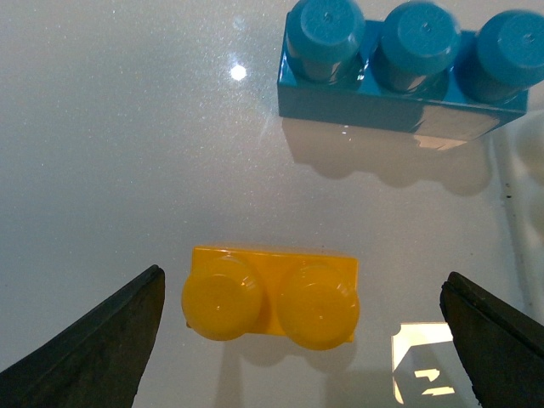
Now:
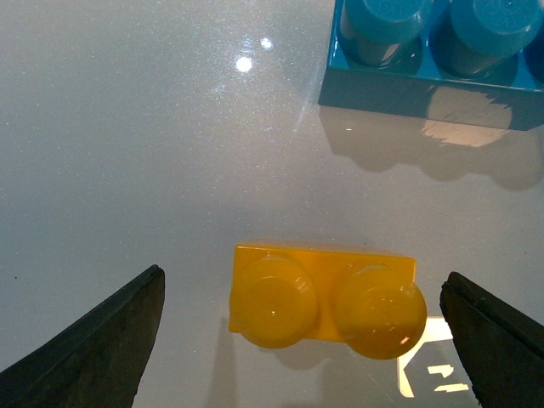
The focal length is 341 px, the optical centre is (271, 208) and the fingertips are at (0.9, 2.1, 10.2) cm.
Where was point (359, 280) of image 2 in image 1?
[300, 279]
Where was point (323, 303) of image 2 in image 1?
[271, 300]
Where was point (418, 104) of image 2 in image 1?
[367, 116]
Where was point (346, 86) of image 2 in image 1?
[299, 100]
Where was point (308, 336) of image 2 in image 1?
[254, 330]
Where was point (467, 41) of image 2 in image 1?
[396, 62]
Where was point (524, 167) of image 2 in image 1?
[472, 174]
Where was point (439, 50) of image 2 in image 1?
[377, 68]
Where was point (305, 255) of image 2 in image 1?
[256, 256]
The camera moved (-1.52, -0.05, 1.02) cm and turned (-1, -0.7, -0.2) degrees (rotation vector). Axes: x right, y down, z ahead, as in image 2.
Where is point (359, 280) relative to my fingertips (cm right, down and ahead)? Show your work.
Match in image 1: (300, 279)
Lens distortion: small
With the camera's turn undone = (300, 279) rotated by (1, 0.7, 0.2) degrees = (304, 273)
Parallax in x = 304 - 359 = -55 px
Pixels from centre = 304 - 271 = 33 px
Depth = (focal length · move right - pixels from centre · move ahead) / parallax = (341 · (-1.52) - 33 · 1.02) / (-55) = (-518.32 - 33.66) / (-55) = -551.98 / (-55) = 10.0 cm
Right of the camera = (x - centre x) · depth / focal length = (359 - 271) · 10.0 / 341 = 2.6 cm
Down from the camera = (y - centre y) · depth / focal length = (280 - 208) · 10.0 / 341 = 2.1 cm
Offset = (right, down, depth) - fingertips = (2.6, 2.1, 10.0) - (0.9, 2.1, 10.2) = (1.7, 0.0, -0.2) cm
Between the fingers? yes
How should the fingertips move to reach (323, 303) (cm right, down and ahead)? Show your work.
Match in image 1: (271, 300)
Lens distortion: small
With the camera's turn undone = (271, 300) rotated by (1, 0.7, 0.2) degrees = (275, 294)
Parallax in x = 275 - 323 = -48 px
Pixels from centre = 275 - 271 = 4 px
Depth = (focal length · move right - pixels from centre · move ahead) / parallax = (341 · (-1.52) - 4 · 1.02) / (-48) = (-518.32 - 4.08) / (-48) = -522.4 / (-48) = 10.9 cm
Right of the camera = (x - centre x) · depth / focal length = (323 - 271) · 10.9 / 341 = 1.7 cm
Down from the camera = (y - centre y) · depth / focal length = (303 - 208) · 10.9 / 341 = 3.0 cm
Offset = (right, down, depth) - fingertips = (1.7, 3.0, 10.9) - (0.9, 2.1, 10.2) = (0.8, 0.9, 0.7) cm
Between the fingers? maybe
